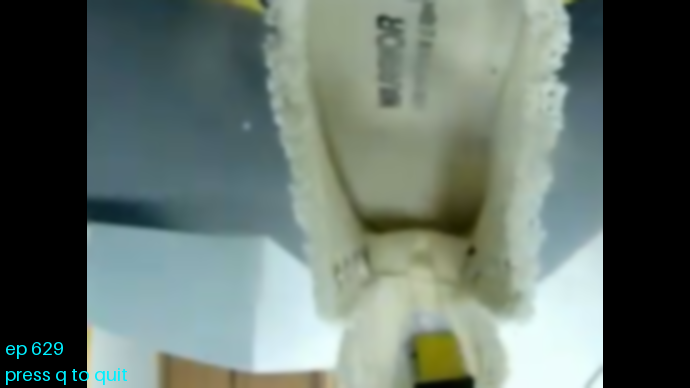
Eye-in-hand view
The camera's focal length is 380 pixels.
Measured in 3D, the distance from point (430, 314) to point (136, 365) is 69.5 inches.
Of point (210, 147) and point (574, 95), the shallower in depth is point (574, 95).
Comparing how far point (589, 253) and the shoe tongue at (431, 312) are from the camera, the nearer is the shoe tongue at (431, 312).
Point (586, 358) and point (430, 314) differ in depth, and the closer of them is point (430, 314).
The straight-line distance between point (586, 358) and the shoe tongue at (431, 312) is 61.8 inches.
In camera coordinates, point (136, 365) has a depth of 56.4 inches.
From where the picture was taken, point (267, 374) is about 54.0 inches away.
